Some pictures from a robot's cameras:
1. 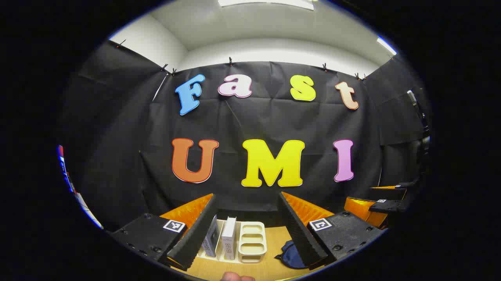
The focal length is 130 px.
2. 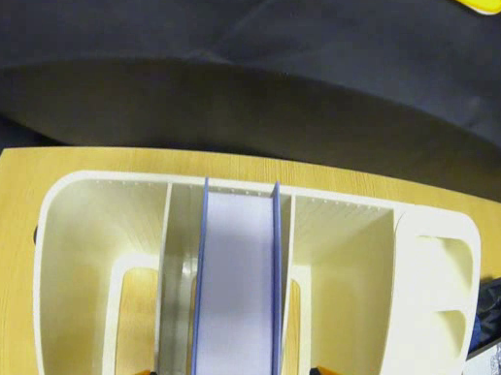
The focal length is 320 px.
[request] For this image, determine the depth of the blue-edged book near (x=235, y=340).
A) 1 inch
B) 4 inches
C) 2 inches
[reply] B)
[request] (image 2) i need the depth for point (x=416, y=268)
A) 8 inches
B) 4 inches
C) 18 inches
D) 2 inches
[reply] A)
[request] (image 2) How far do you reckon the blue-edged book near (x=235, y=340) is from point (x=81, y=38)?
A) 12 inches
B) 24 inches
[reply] A)
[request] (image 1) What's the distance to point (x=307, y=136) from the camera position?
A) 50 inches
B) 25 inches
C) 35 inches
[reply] B)
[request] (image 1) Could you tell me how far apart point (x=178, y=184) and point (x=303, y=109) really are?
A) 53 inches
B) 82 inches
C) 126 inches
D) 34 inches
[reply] D)
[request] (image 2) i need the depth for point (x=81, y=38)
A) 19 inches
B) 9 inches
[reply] B)
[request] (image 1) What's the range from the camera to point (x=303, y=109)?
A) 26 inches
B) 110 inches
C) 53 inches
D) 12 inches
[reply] A)
